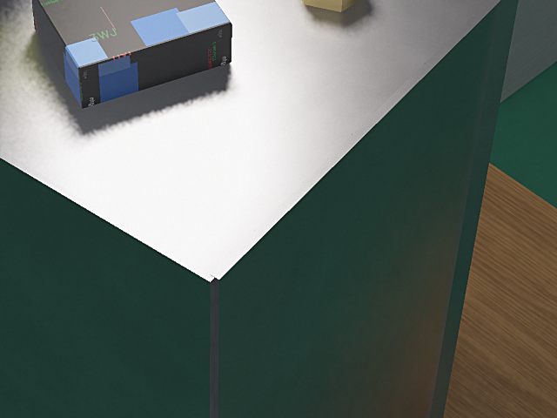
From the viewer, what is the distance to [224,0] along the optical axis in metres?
0.942

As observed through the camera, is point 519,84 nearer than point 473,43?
No

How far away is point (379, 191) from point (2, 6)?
0.238 m

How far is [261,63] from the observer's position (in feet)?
2.976

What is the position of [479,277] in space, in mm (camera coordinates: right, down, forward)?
(206, 70, 1677)

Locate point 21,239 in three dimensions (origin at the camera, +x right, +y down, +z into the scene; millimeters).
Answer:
(-139, 16, 890)

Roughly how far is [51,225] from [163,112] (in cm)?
8.4

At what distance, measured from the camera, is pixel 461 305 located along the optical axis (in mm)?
1161

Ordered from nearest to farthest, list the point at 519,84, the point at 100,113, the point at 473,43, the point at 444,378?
the point at 100,113 < the point at 473,43 < the point at 444,378 < the point at 519,84

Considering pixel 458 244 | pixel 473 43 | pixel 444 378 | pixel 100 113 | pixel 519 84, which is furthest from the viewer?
pixel 519 84

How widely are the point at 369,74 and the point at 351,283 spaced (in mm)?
131

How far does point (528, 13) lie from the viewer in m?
2.678

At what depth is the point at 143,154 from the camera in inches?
33.71

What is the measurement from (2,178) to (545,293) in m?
0.908

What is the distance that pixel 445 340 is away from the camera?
3.896 feet

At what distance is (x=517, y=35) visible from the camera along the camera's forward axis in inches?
106.00

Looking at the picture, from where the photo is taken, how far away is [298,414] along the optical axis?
0.992 m

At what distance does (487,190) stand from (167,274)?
3.225ft

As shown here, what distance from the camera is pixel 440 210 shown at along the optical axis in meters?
1.038

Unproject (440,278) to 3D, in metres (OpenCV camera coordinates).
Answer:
(0.109, 0.047, 1.106)

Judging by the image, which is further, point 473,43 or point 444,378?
point 444,378

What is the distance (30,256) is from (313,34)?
0.201 meters

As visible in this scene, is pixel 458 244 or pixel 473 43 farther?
pixel 458 244
